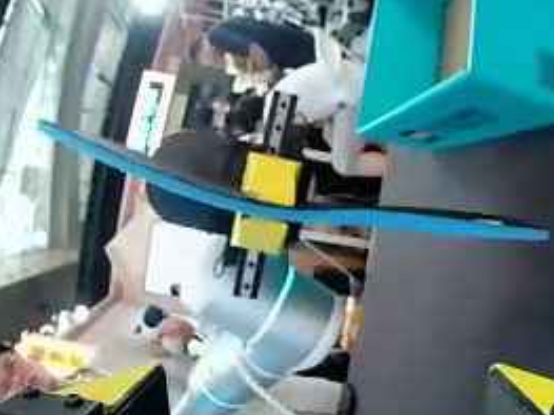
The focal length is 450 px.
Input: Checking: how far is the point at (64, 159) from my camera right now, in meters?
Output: About 6.55 meters from the camera.
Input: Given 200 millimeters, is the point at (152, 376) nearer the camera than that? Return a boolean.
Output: True
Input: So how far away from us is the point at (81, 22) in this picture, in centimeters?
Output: Close to 566 centimeters.
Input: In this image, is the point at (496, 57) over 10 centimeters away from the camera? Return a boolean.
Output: True
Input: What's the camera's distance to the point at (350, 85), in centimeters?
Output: 235 centimeters.
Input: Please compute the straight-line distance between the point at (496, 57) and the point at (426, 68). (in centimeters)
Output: I'd say 39 centimeters.
